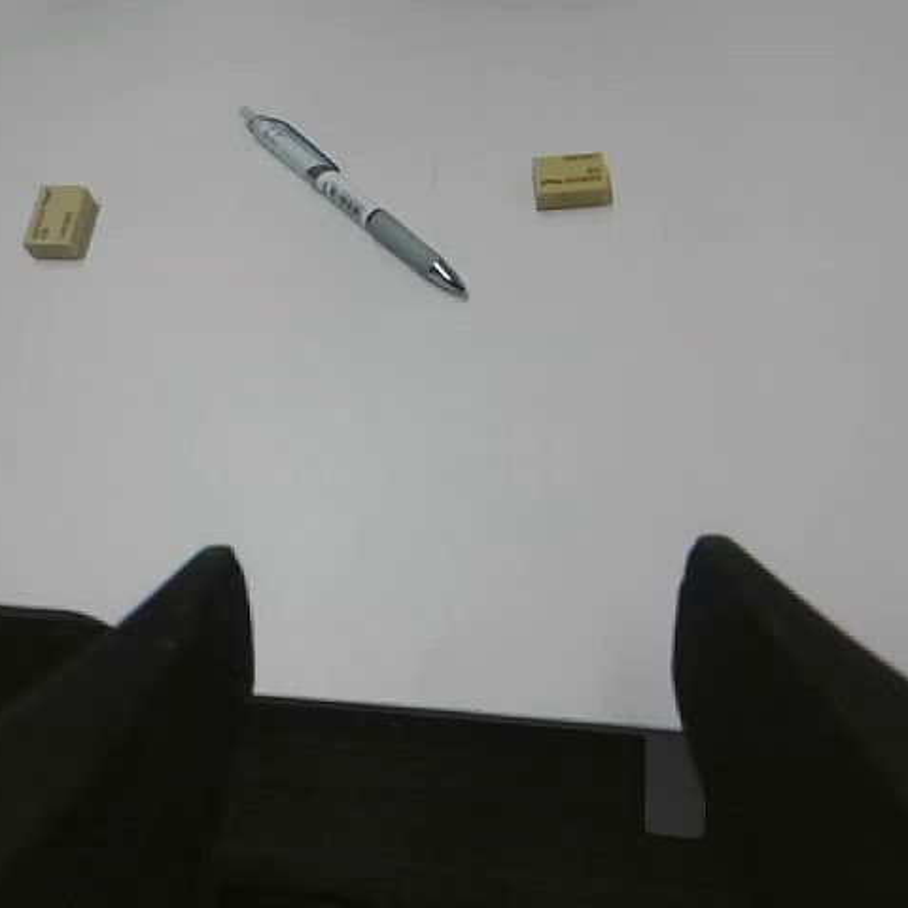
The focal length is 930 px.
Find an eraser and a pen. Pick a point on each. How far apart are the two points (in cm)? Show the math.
Eraser: pixel (65, 212), depth ~ 40.9 cm
Pen: pixel (279, 137), depth ~ 42.7 cm
Difference in the image plane ~ 9.7 cm
Depth difference = 42.7 - 40.9 = 1.8 cm
Distance = sqrt(difference in the image plane**2 + depth difference**2) = sqrt(9.7**2 + 1.8**2) = 9.9 cm
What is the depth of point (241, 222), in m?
0.416
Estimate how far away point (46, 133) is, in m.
0.445
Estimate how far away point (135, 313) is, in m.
0.397
